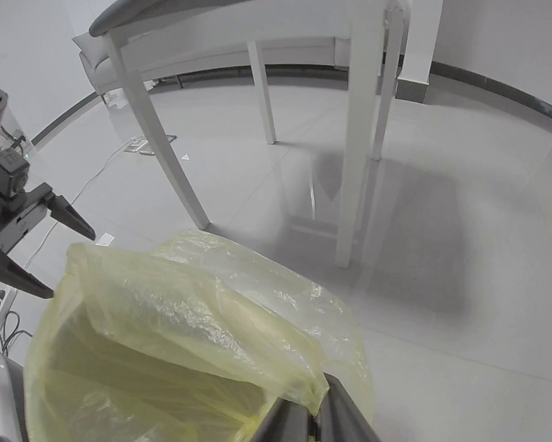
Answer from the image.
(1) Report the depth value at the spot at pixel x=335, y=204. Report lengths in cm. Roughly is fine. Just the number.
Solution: 51
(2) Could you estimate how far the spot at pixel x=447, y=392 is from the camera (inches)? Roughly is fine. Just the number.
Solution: 9
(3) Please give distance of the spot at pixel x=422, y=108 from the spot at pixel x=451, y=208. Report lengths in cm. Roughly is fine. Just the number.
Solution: 64
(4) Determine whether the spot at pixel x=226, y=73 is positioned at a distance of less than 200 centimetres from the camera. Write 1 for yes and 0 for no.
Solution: 1
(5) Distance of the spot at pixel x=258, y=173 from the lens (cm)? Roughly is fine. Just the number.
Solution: 64
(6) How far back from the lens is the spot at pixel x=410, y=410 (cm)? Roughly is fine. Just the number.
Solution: 22
